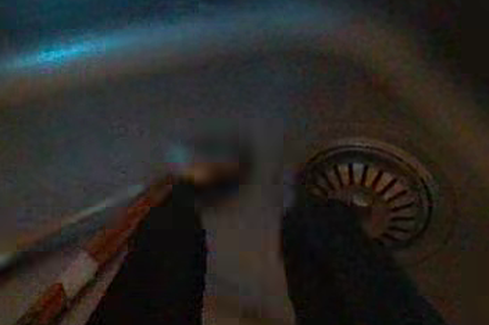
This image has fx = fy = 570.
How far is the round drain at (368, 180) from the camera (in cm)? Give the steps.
Actual size ≈ 7.8 cm
Edges: (323, 150), (428, 221)
Size in the image = √((428 − 323)² + (221 − 150)²) = 127 px
Distance = focal length × actual size ÷ size in the image = 570 × 7.8 ÷ 127 = 35.0 cm
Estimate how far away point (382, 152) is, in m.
0.37
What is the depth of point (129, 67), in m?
0.39
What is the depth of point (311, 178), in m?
0.36
